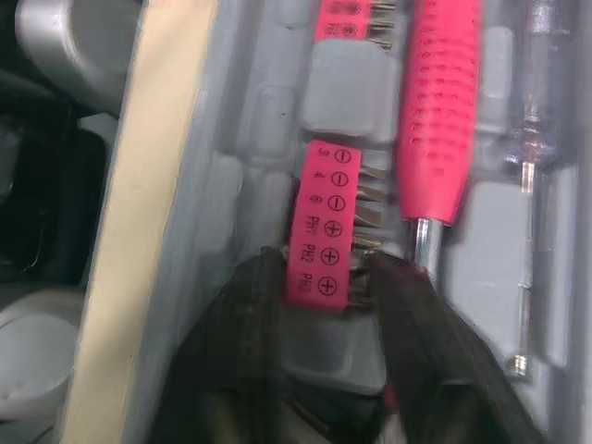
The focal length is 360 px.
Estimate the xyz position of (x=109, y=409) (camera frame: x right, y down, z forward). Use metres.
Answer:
(-0.058, 0.057, 0.114)

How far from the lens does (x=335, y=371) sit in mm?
100

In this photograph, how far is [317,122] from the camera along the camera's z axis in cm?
11.1

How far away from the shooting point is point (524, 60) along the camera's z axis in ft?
0.38

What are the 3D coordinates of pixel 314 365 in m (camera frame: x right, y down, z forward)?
(0.005, 0.038, 0.100)

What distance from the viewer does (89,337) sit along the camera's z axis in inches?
4.60

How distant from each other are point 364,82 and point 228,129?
0.04m

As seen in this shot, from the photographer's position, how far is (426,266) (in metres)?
0.10

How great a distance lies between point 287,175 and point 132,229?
56mm

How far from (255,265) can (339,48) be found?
0.244 feet

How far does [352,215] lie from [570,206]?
0.205 feet

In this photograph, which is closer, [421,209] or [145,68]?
[421,209]

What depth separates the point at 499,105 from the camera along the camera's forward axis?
112mm

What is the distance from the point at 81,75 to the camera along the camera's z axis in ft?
0.83

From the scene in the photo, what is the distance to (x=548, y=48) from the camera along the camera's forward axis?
0.12 meters

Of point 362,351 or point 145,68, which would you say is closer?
point 362,351

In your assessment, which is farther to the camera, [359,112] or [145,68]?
[145,68]

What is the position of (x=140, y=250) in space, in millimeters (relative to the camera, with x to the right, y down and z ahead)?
(-52, 9, 123)

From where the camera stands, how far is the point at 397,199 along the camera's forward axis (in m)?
0.11

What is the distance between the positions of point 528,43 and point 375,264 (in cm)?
9.2

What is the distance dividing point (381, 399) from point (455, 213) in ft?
0.18
